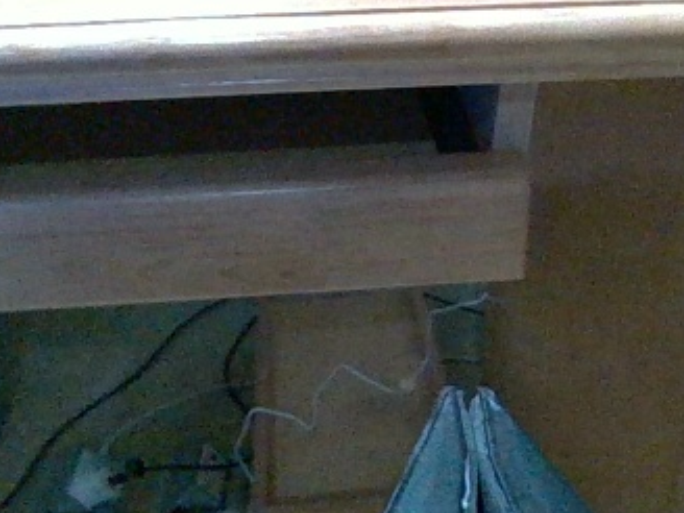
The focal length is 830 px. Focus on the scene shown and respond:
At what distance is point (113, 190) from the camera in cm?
28.5

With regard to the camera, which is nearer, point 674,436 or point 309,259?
point 309,259

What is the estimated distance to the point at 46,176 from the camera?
29.1 cm

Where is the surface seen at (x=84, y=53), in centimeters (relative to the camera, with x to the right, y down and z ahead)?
(-7.9, -6.3, 25.8)

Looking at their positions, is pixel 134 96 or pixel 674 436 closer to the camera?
pixel 134 96

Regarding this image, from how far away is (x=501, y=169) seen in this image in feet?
0.97

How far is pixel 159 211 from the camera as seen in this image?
28.6 centimetres

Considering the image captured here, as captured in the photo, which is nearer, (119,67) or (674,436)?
(119,67)

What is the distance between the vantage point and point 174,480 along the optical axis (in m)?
1.07

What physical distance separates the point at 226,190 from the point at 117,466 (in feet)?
2.90

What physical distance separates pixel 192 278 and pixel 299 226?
42 millimetres

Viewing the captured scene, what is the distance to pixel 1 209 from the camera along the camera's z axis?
284mm

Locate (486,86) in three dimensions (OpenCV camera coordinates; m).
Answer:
(0.051, -0.060, 0.290)

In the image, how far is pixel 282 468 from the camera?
3.252 ft

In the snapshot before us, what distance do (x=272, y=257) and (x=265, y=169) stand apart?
0.03 m

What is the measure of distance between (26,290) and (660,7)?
23.6 centimetres

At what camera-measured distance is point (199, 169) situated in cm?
29.2

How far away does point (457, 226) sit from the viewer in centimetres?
29.4

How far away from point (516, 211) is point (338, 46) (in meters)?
0.09

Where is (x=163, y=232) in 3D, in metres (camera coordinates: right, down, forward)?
(-0.061, -0.008, 0.288)

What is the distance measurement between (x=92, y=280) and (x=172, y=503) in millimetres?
816
